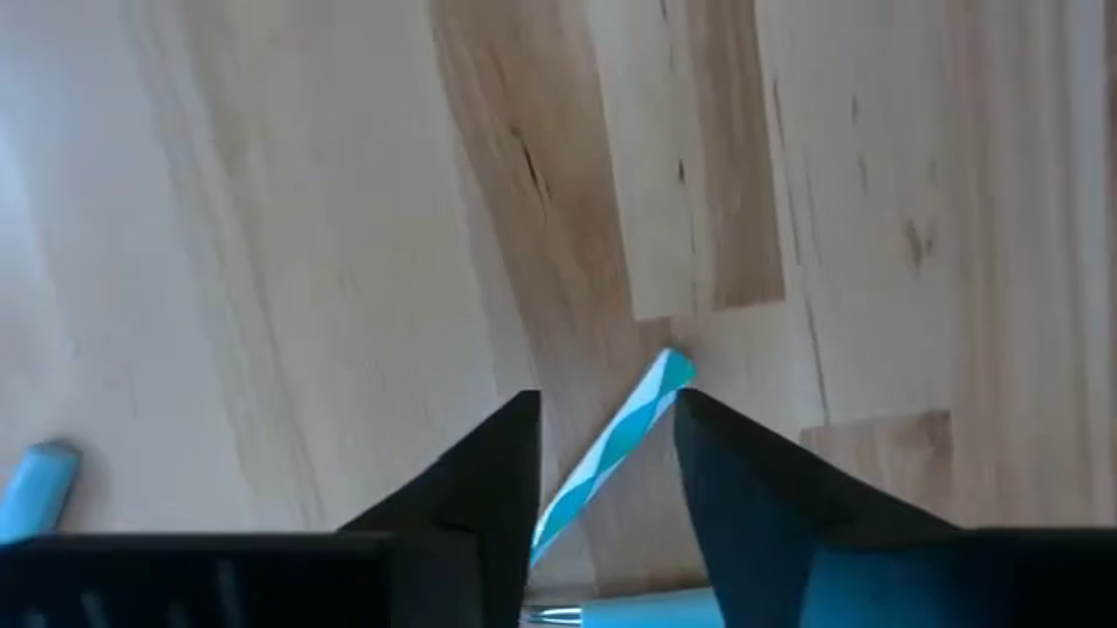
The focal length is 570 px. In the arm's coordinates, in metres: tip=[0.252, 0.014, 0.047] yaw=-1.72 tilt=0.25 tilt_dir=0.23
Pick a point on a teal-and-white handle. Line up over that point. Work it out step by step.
Teal-and-white handle: at (669, 375)
Spot straight below the gripper: (616, 363)
Gap right in the image ≈ 0.014 m
Gap up in the image ≈ -0.002 m
Image right, in the arm's axes = (cos(yaw), sin(yaw)) = (cos(-1.72), sin(-1.72)) = (-0.149, -0.989)
Image up, in the arm's axes = (-sin(yaw), cos(yaw)) = (0.989, -0.149)
Move = gap right * image right + gap up * image up = 0.014 * (-0.149, -0.989) + (-0.002) * (0.989, -0.149) = (-0.004, -0.014) m
Target = tip + move = (0.252, 0.014) + (-0.004, -0.014) = (0.248, 0.000) m
Length of the move = sqrt((-0.004)^2 + (-0.014)^2) = 0.015 m
Already lined up (within 0.02 m)? 0.015 < 0.02, so yes
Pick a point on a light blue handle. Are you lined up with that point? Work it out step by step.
Light blue handle: at (32, 505)
Spot straight below the gripper: (616, 363)
Gap right in the image ≈ -0.188 m
Gap up in the image ≈ -0.047 m
Image right, in the arm's axes = (cos(yaw), sin(yaw)) = (cos(-1.72), sin(-1.72)) = (-0.149, -0.989)
Image up, in the arm's axes = (-sin(yaw), cos(yaw)) = (0.989, -0.149)
Move = gap right * image right + gap up * image up = -0.188 * (-0.149, -0.989) + (-0.047) * (0.989, -0.149) = (-0.018, 0.193) m
Target = tip + move = (0.252, 0.014) + (-0.018, 0.193) = (0.234, 0.207) m
Length of the move = sqrt((-0.018)^2 + 0.193^2) = 0.194 m
Lined up (within 0.02 m)? 0.194 >= 0.02, so no
